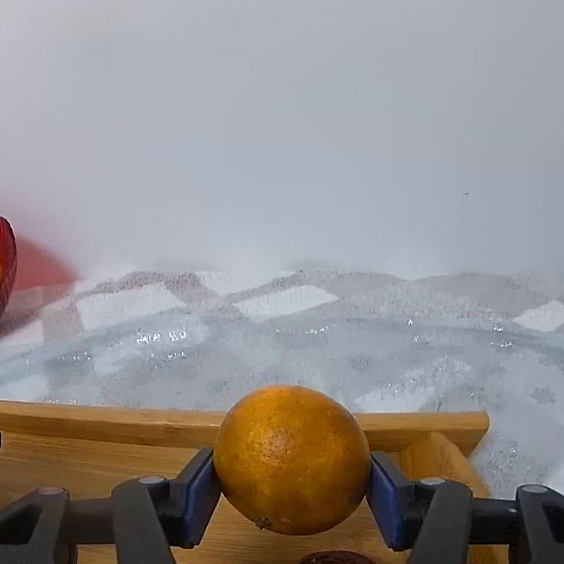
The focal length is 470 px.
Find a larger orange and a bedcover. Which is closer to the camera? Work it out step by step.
Larger orange: pixel (293, 458), depth ≈ 11.5 cm
Bedcover: pixel (486, 354), depth ≈ 30.4 cm
Compare the depths: 11.5 < 30.4
Answer: larger orange
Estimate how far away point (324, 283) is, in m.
0.46
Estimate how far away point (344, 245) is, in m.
0.49
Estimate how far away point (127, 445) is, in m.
0.24
